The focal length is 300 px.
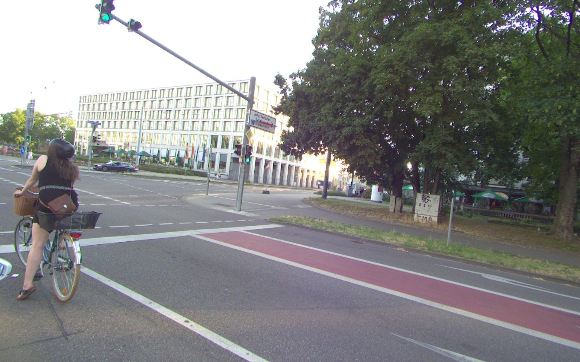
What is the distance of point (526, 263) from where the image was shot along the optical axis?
8931mm

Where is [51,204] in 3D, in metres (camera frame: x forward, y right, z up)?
(3.12, -2.51, -0.15)

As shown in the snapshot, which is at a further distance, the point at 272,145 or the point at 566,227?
the point at 272,145

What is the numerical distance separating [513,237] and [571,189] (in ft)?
11.4

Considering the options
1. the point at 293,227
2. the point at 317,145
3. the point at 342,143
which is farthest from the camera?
the point at 317,145

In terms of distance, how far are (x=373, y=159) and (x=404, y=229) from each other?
140 inches

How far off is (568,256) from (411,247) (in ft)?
23.8

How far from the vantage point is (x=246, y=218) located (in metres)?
12.7

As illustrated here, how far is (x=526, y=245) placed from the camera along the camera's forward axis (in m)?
12.6

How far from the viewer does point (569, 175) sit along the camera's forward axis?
46.2ft

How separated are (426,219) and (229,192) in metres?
16.4

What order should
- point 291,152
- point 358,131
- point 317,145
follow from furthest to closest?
point 291,152 > point 317,145 > point 358,131

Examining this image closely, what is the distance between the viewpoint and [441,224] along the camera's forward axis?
15.5m

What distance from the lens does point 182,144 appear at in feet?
261

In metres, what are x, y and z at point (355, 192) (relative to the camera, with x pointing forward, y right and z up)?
(53.35, 11.47, -0.51)

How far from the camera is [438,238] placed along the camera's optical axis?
12713 millimetres

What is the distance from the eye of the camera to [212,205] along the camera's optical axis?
16145mm

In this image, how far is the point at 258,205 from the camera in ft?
58.9

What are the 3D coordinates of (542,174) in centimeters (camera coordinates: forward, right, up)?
(1988, 1673, 95)

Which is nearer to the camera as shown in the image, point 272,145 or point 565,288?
point 565,288

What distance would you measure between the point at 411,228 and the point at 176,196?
1364cm

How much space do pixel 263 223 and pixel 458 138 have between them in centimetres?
916

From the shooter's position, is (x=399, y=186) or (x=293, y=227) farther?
(x=399, y=186)
